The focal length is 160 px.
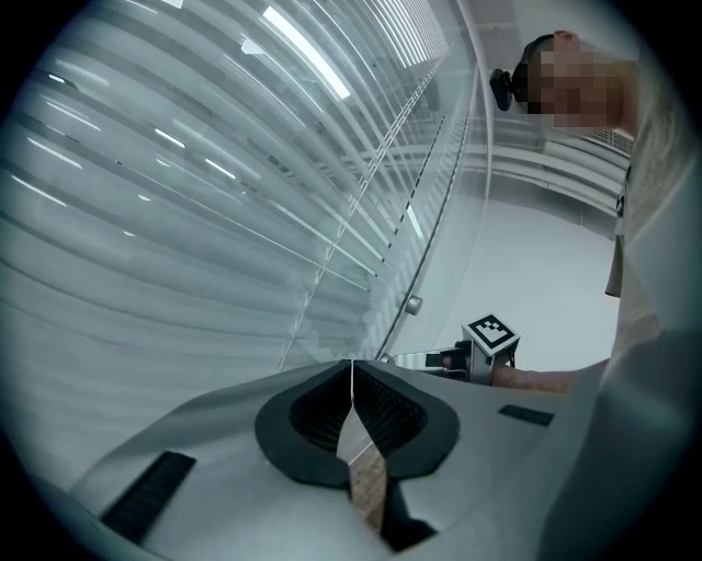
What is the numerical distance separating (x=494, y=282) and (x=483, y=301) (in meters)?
0.225

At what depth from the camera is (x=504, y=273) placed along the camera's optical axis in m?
1.225

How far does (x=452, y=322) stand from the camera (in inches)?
48.75

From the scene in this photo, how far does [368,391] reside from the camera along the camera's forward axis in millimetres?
87

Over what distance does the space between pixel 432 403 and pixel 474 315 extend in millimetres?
1560

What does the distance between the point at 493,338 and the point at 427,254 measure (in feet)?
0.550

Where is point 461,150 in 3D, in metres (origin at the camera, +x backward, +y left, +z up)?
(-0.282, -0.252, 0.301)

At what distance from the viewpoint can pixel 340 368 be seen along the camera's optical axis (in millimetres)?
94

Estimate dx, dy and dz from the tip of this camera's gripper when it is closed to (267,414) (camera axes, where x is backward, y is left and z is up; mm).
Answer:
(64, 39, 5)

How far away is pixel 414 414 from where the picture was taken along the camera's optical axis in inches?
2.11

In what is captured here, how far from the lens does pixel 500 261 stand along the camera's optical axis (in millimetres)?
1260

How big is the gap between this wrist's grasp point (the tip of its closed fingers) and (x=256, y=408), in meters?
0.076

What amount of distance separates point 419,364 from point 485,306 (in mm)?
1474

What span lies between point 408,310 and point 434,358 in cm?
9.5

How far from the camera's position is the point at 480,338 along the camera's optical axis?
17.8 cm

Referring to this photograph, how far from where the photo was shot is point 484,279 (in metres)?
1.258

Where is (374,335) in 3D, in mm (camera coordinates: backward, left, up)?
(-269, -38, -94)

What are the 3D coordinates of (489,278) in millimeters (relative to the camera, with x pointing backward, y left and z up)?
(-1249, -1246, 14)

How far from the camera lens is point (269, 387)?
0.064 meters

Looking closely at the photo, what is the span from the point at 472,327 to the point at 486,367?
0.199 feet
